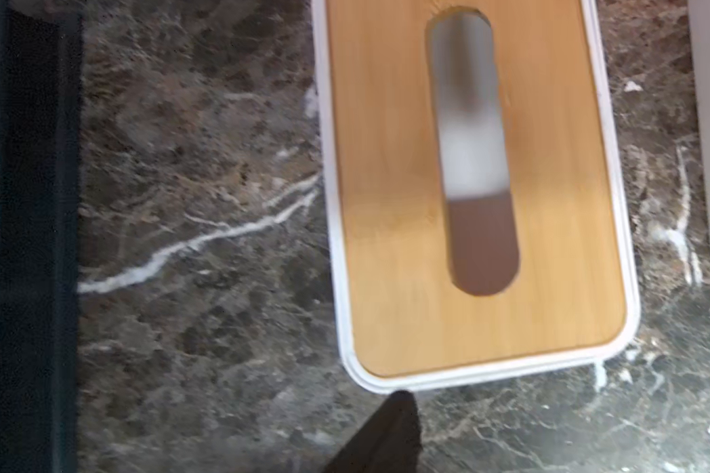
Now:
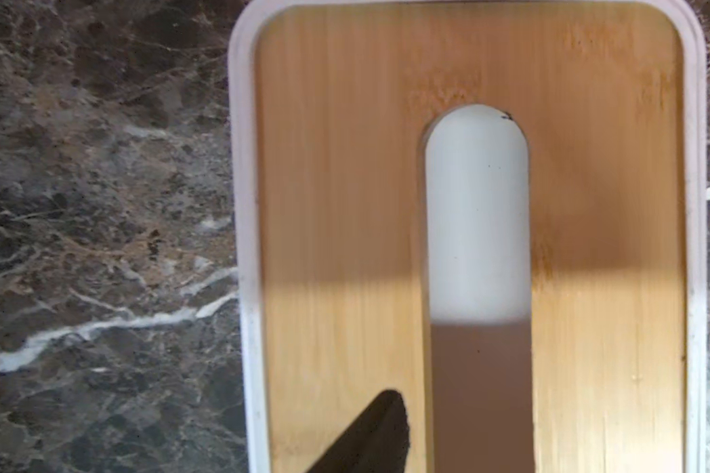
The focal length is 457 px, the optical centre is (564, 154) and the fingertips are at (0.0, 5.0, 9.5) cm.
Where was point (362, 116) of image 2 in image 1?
[391, 27]
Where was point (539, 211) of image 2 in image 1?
[501, 64]
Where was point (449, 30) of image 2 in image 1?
out of view
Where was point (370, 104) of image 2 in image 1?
[395, 19]
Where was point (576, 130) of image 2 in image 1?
[520, 13]
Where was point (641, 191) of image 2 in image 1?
[561, 42]
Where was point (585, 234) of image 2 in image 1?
[530, 72]
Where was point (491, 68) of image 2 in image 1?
out of view
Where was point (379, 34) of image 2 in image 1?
out of view
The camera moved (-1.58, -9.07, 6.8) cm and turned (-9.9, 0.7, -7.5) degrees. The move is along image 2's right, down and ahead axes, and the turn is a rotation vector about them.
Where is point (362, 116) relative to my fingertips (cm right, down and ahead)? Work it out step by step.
In image 1: (391, 27)
Lens distortion: small
Without the rotation = (391, 27) rotated by (9.9, -0.7, 7.5) degrees = (397, -88)
Shift in y = -88 - 116 = -204 px
Pixels from centre = -88 - 154 = -242 px
Depth = (focal length × move down - pixels from centre × move ahead) / shift = (457 × (-9.07) - (-242) × 6.8) / (-204) = (-4144.99 - (-1645.6)) / (-204) = -2499.39 / (-204) = 12.3 cm
Right of the camera = (x - centre x) × depth / focal length = (362 - 564) × 12.3 / 457 = -5.4 cm
Down from the camera = (y - centre y) × depth / focal length = (116 - 154) × 12.3 / 457 = -1.0 cm
Offset = (right, down, depth) - fingertips = (-5.4, -1.0, 12.3) - (0.0, 5.0, 9.5) = (-5.4, -6.0, 2.8) cm
Between the fingers? no
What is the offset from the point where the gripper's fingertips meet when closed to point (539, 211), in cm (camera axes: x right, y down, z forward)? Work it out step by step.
In image 1: (501, 64)
Lens distortion: small
Without the rotation = (501, 64) rotated by (9.9, -0.7, 7.5) degrees = (510, -30)
Shift in y = -30 - 211 = -241 px
Pixels from centre = -30 - 154 = -184 px
Depth = (focal length × move down - pixels from centre × move ahead) / shift = (457 × (-9.07) - (-184) × 6.8) / (-241) = (-4144.99 - (-1251.2)) / (-241) = -2893.79 / (-241) = 12.0 cm
Right of the camera = (x - centre x) × depth / focal length = (539 - 564) × 12.0 / 457 = -0.7 cm
Down from the camera = (y - centre y) × depth / focal length = (211 - 154) × 12.0 / 457 = 1.5 cm
Offset = (right, down, depth) - fingertips = (-0.7, 1.5, 12.0) - (0.0, 5.0, 9.5) = (-0.7, -3.5, 2.5) cm
Between the fingers? no
